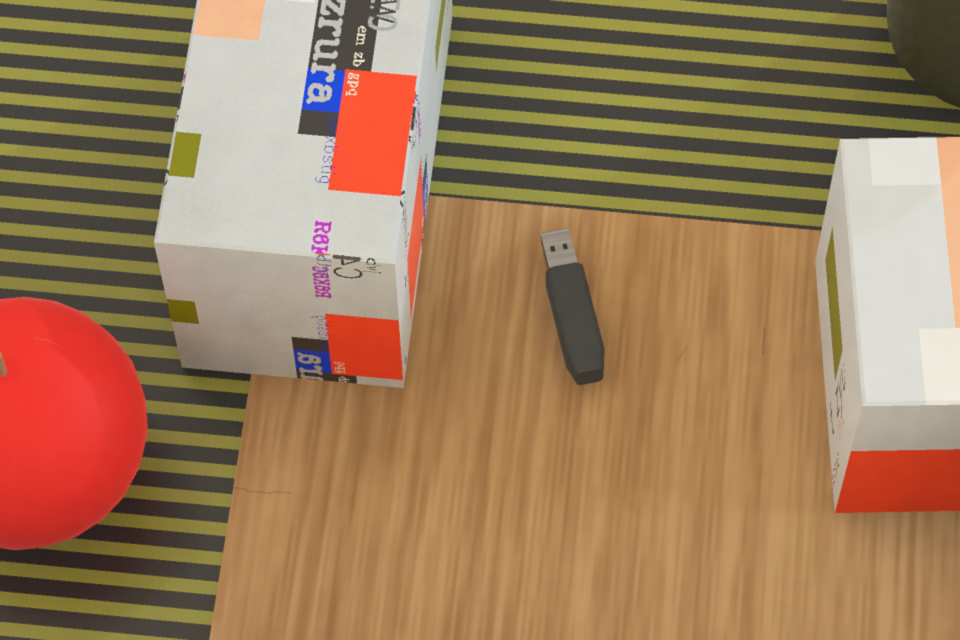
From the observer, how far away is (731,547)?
0.77 meters

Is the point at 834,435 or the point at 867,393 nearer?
the point at 867,393

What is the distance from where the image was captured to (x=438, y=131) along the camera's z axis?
832 mm

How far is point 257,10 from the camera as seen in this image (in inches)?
30.03

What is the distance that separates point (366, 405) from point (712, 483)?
9.6 cm

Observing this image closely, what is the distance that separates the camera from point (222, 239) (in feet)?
2.40

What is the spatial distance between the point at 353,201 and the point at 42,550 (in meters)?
0.13

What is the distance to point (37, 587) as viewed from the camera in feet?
2.52

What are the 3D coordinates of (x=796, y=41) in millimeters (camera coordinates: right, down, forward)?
(92, -81, 845)

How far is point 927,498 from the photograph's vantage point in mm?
768

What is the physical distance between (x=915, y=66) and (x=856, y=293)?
0.12m

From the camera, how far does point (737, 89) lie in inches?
32.97

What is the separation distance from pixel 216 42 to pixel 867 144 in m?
0.17

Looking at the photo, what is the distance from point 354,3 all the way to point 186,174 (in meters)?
0.07

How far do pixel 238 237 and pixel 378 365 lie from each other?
0.07m

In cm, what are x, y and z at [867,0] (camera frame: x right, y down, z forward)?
(11.3, -9.3, 85.1)

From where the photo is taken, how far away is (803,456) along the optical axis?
2.574 feet

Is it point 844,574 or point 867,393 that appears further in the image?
point 844,574

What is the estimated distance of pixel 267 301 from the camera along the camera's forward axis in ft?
2.48

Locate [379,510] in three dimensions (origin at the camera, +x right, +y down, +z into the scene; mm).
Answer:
(-27, 51, 778)
